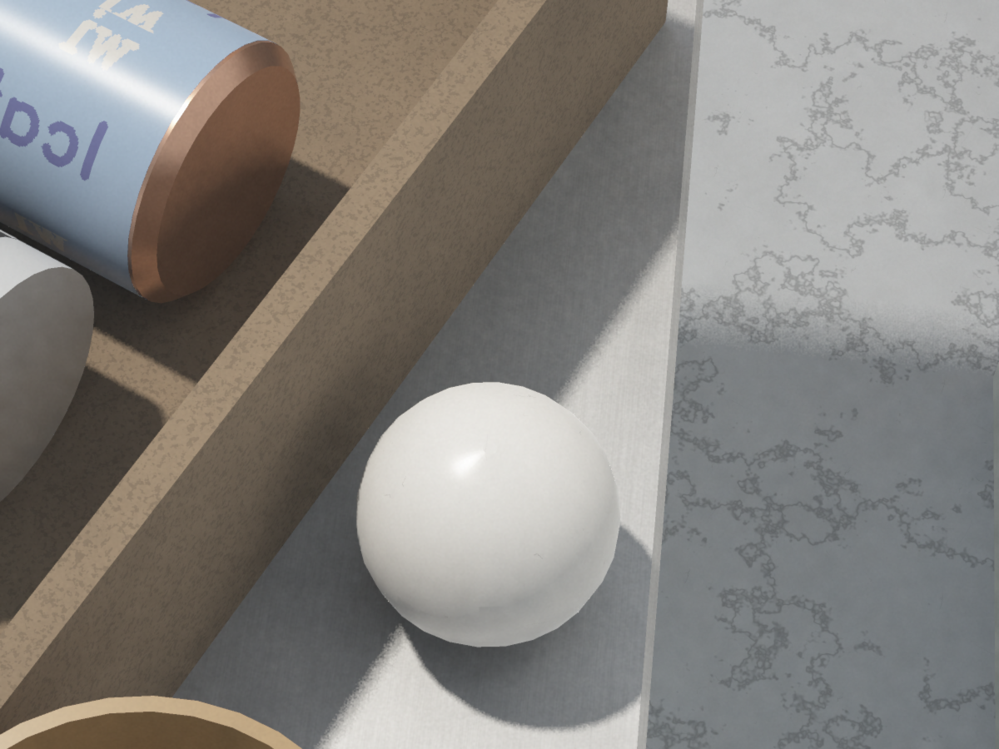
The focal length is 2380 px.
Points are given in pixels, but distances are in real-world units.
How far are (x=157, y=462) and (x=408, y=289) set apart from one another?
92 mm

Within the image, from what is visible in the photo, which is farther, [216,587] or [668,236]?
[668,236]

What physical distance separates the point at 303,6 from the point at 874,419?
3.231 feet

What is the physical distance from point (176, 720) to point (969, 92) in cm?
135.5

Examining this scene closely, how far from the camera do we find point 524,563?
0.49 metres

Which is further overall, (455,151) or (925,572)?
(925,572)

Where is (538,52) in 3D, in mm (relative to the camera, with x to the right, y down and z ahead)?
(9, -73, 539)

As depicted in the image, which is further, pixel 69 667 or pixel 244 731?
pixel 69 667

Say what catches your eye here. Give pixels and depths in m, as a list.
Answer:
- ball (488, 514): 0.483 m

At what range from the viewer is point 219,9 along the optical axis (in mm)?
618

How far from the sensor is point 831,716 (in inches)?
56.66

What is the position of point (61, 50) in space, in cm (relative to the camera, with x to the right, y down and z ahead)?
(-9.7, -7.2, 52.6)

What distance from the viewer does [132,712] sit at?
1.387ft

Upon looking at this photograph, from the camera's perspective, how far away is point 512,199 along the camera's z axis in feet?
1.88

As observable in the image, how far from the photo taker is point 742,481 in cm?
152.4

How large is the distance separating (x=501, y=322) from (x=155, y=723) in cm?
17.5

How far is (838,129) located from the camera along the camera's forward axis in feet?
5.50

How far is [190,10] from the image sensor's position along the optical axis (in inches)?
21.28
